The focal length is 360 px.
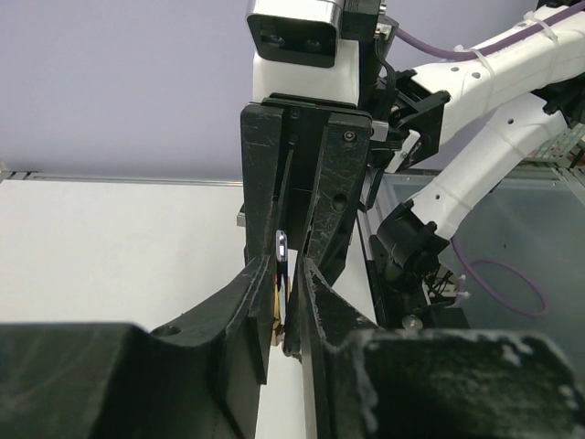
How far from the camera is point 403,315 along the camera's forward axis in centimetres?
54.0

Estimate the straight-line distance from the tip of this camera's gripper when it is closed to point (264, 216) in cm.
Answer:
4.9

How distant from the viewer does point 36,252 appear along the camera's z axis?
0.584 m

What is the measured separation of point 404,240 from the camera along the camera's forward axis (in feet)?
1.577

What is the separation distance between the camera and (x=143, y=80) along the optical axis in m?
0.638

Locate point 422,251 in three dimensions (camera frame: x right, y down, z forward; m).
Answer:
(0.168, 0.039, 0.477)

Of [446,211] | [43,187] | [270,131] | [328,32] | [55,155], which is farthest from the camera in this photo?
[55,155]

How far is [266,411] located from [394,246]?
26.9 centimetres

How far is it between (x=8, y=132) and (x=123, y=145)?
0.727ft

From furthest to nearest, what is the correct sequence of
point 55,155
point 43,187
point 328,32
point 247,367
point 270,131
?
point 55,155 > point 43,187 > point 270,131 > point 328,32 > point 247,367

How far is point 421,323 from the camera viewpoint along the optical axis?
53.3 cm

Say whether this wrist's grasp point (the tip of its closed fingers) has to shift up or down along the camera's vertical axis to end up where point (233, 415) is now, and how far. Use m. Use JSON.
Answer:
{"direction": "down", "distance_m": 0.023}

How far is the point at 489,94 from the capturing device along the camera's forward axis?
1.097 feet

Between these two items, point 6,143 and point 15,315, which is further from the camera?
point 6,143

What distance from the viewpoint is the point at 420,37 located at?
0.611 meters

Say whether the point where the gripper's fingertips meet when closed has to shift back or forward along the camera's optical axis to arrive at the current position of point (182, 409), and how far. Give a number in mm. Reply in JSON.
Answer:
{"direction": "back", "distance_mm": 101}

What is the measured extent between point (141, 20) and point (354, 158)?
0.557 meters

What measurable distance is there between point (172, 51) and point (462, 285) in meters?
0.625

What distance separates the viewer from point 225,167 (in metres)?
0.782

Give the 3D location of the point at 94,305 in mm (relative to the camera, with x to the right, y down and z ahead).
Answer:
(-298, 122, 524)

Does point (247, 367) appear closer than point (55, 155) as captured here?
Yes

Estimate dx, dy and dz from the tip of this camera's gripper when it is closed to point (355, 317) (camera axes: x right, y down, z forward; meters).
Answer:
(0.018, 0.006, -0.067)

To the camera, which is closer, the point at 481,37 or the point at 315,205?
the point at 315,205

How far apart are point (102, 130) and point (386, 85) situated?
641 mm

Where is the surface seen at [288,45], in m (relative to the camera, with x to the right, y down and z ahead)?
(-0.004, -0.085, 0.171)

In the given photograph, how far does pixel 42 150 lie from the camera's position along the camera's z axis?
73.9 cm
